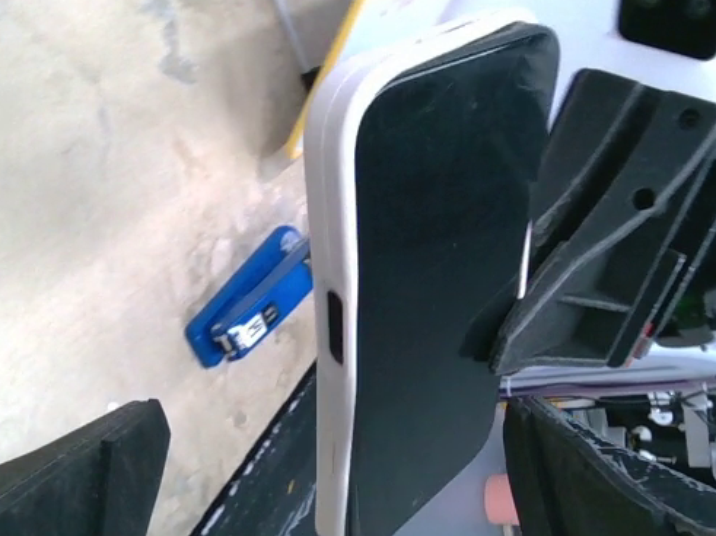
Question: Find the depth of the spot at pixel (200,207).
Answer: Roughly 0.43 m.

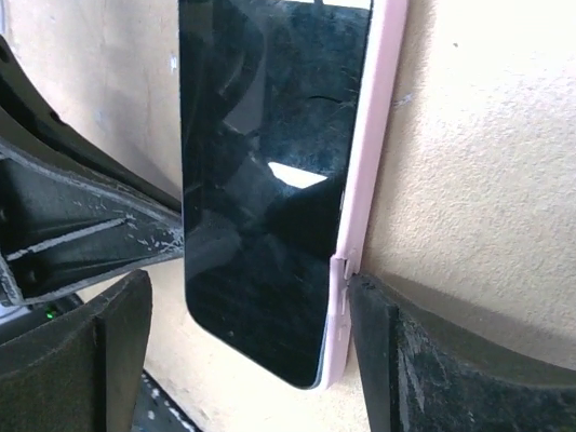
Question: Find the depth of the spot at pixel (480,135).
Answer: Roughly 0.12 m.

